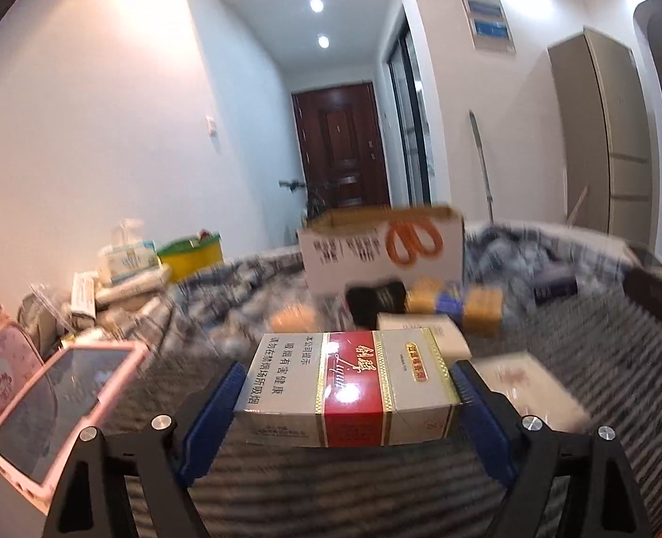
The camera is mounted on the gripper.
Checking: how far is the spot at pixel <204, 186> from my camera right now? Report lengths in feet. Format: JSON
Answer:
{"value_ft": 4.1}
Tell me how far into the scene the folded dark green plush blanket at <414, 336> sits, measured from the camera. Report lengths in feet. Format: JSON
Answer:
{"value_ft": null}
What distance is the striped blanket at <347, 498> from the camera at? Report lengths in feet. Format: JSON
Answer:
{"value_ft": 0.3}
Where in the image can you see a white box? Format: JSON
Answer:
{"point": [423, 335]}
